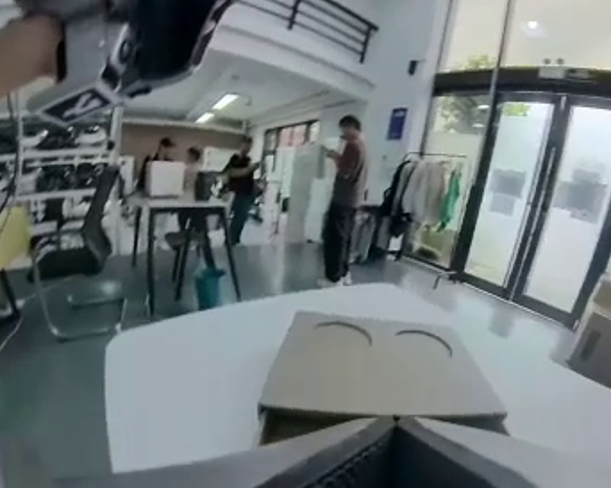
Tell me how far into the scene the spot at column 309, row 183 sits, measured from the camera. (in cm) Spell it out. four hundred eighty-eight centimetres
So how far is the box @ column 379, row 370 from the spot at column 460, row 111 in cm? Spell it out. three hundred ninety-six centimetres
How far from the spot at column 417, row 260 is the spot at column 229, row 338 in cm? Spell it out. three hundred seventy-seven centimetres
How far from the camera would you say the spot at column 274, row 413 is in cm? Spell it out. twenty-two centimetres
